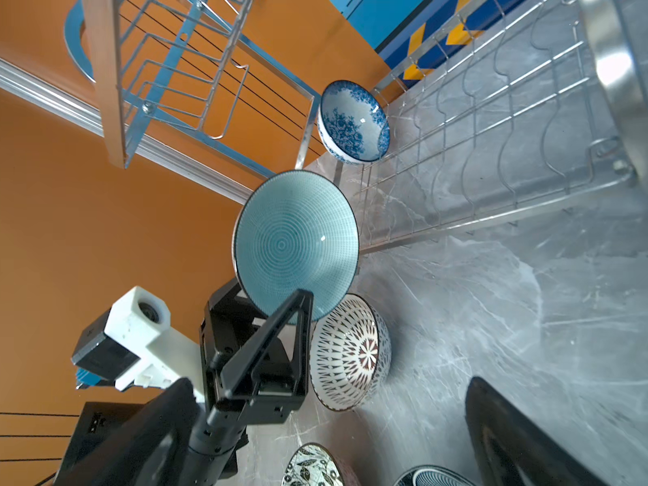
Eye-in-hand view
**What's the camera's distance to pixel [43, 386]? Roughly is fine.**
59 centimetres.

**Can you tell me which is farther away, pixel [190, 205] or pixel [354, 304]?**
I think pixel [190, 205].

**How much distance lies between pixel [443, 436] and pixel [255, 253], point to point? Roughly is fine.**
Close to 23 centimetres.

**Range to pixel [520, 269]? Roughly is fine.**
Pixel [520, 269] sits about 24 centimetres away.

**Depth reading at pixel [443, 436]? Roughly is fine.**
Close to 25 centimetres.

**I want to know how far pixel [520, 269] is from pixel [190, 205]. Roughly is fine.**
Best guess: 84 centimetres.

